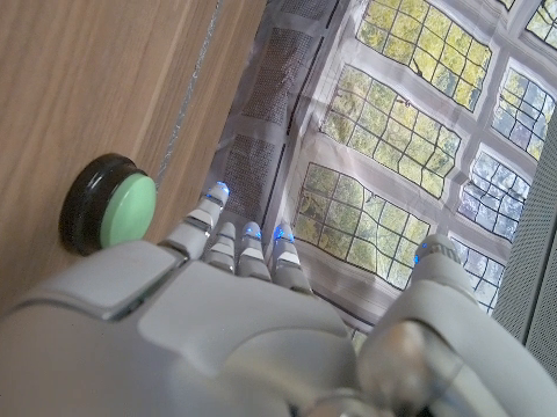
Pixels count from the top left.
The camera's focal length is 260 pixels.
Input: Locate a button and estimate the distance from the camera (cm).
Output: (113, 205), 20.5 centimeters
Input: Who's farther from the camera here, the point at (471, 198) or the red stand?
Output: The camera can't see the red stand from here.
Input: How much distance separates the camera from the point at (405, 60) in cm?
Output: 61.0 centimeters
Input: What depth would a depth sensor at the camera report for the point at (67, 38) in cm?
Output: 15.5 centimeters
